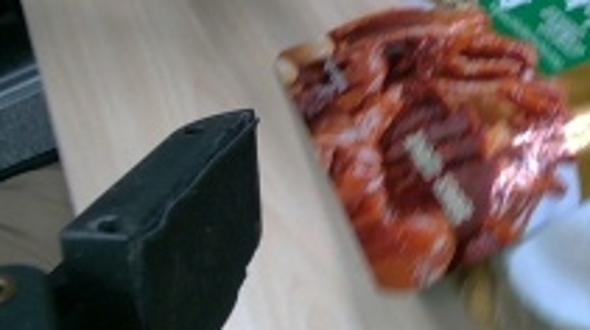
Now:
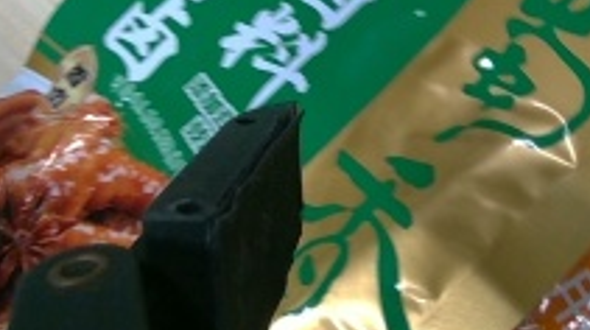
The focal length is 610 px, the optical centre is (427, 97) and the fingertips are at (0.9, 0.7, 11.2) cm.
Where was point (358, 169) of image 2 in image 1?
out of view
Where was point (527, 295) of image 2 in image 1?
out of view
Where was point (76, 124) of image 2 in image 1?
[462, 17]
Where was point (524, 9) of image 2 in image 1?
out of view
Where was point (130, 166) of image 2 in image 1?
[497, 37]
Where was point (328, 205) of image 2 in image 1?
out of view
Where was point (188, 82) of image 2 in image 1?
[542, 11]
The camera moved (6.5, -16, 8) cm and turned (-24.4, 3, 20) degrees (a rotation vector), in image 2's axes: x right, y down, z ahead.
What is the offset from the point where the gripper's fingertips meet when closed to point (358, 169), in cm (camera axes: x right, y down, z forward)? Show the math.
In image 1: out of view, so can't triangulate
Estimated depth: about 13.7 cm
Right of the camera = (x - centre x) * depth / focal length = (358 - 427) * 13.7 / 610 = -1.5 cm
Down from the camera = (y - centre y) * depth / focal length = (169 - 97) * 13.7 / 610 = 1.6 cm
From the fingertips = (right, down, depth) - fingertips = (-1.5, 1.6, 13.7) - (0.9, 0.7, 11.2) = (-2.4, 0.9, 2.5) cm
Between the fingers? no
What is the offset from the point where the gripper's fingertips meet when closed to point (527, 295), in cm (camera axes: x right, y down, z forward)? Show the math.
In image 1: out of view, so can't triangulate
Estimated depth: about 11.8 cm
Right of the camera = (x - centre x) * depth / focal length = (527 - 427) * 11.8 / 610 = 1.9 cm
Down from the camera = (y - centre y) * depth / focal length = (295 - 97) * 11.8 / 610 = 3.8 cm
From the fingertips = (right, down, depth) - fingertips = (1.9, 3.8, 11.8) - (0.9, 0.7, 11.2) = (1.0, 3.1, 0.6) cm
Between the fingers? no
